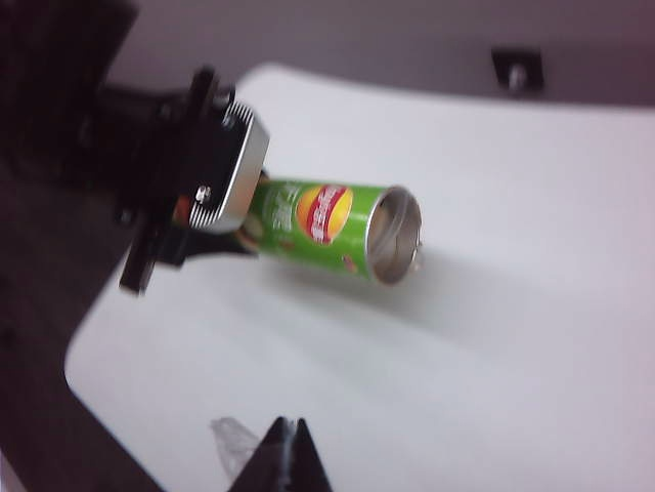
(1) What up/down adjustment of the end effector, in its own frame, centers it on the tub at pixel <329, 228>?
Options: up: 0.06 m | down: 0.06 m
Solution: down: 0.06 m
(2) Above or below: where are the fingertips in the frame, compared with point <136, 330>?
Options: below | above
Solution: below
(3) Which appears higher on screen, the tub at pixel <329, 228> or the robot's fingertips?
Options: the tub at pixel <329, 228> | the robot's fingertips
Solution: the tub at pixel <329, 228>
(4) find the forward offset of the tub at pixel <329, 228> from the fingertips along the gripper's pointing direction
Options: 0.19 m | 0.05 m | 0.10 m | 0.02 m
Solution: 0.19 m
